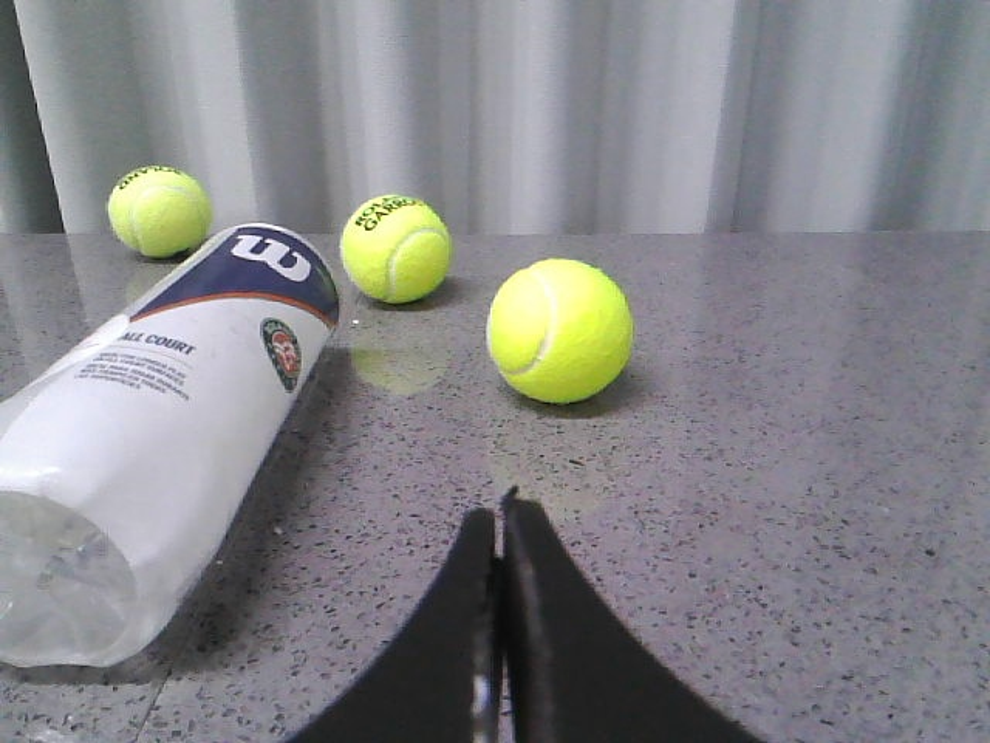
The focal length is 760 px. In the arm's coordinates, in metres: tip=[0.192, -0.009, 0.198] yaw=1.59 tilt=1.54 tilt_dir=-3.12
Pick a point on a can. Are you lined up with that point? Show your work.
Can: at (155, 434)
Spot straight below the gripper: below the image
Gap right in the image ~ -0.096 m
Gap up in the image ~ 0.091 m
Image right, in the arm's axes = (cos(yaw), sin(yaw)) = (cos(1.59), sin(1.59)) = (-0.019, 1.000)
Image up, in the arm's axes = (-sin(yaw), cos(yaw)) = (-1.000, -0.019)
Move = gap right * image right + gap up * image up = -0.096 * (-0.019, 1.000) + 0.091 * (-1.000, -0.019) = (-0.089, -0.098) m
Target = tip + move = (0.192, -0.009) + (-0.089, -0.098) = (0.103, -0.107) m
Length of the move = sqrt((-0.089)**2 + (-0.098)**2) = 0.132 m
Lined up (within 0.02 m)? 0.132 >= 0.02, so no
